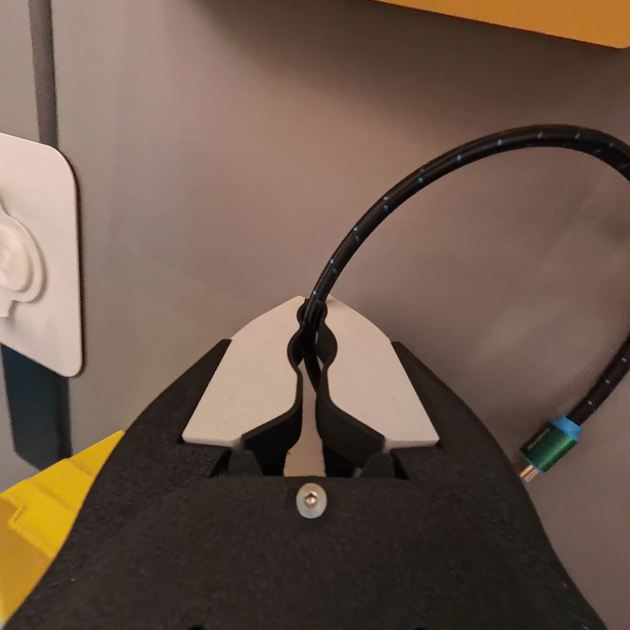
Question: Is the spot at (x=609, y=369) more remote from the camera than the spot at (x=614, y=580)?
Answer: No.

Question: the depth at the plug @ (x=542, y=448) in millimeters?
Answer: About 150 millimetres.

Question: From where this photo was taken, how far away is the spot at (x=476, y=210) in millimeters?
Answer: About 146 millimetres.

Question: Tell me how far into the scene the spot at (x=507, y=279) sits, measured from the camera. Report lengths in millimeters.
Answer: About 150 millimetres.

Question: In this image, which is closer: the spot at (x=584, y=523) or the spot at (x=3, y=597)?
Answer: The spot at (x=584, y=523).

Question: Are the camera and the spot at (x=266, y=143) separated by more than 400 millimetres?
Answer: No.

